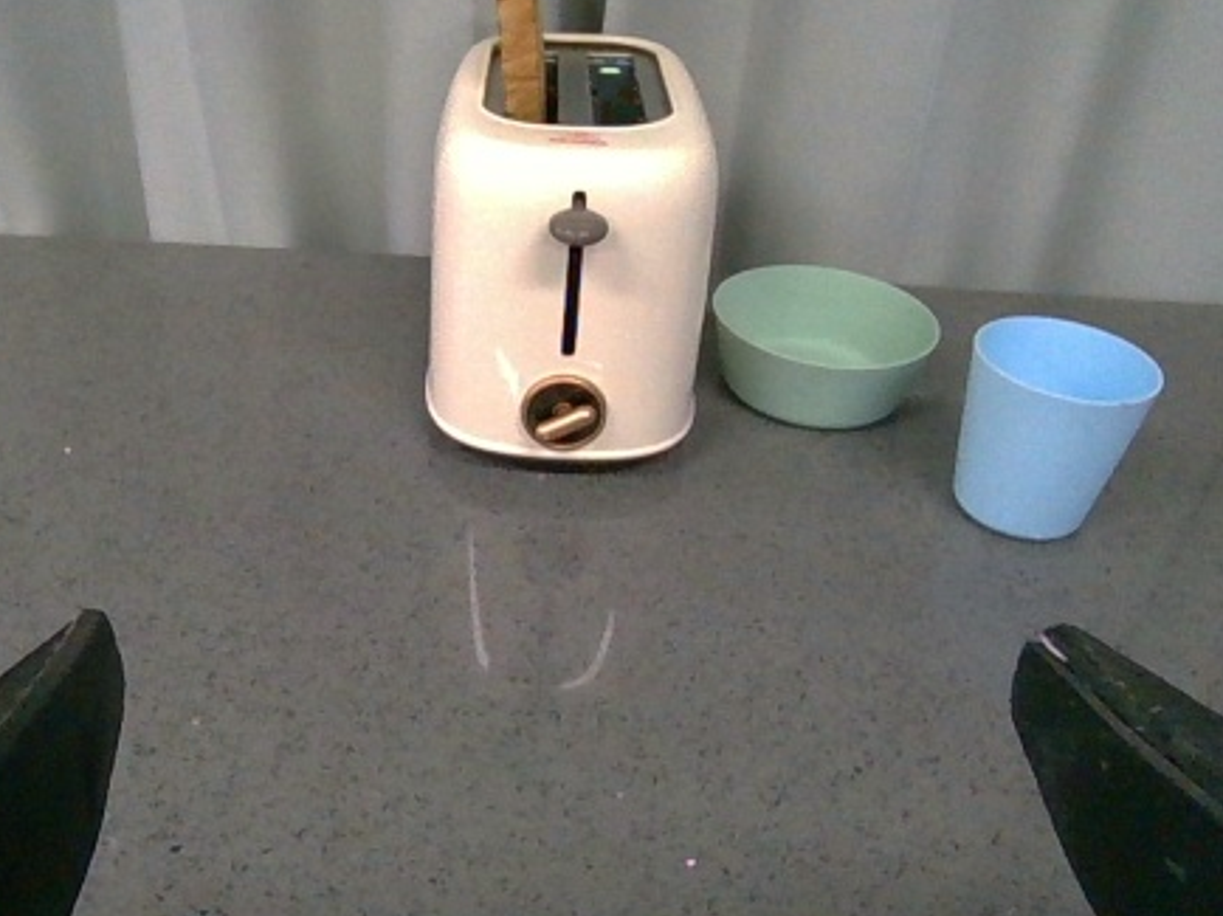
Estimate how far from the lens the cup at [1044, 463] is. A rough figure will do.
The cup at [1044, 463] sits about 49 centimetres away.

